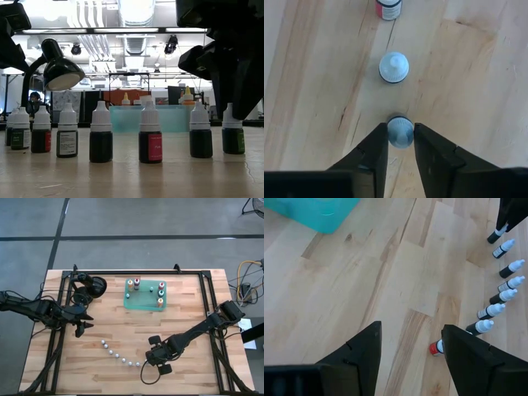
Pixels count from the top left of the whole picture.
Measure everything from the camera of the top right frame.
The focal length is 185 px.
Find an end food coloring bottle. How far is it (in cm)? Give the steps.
Position in the image: (400, 132)
Opposite edges: (400, 116), (400, 148)
Size in the image = 148 - 116 = 32 px
Physical size ≈ 2.0 cm
Distance from the camera = focal length × physical size / size in the image = 185 × 2.0 / 32 = 11.6 cm
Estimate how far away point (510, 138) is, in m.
0.139
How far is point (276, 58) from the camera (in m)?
0.141
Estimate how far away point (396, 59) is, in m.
0.096
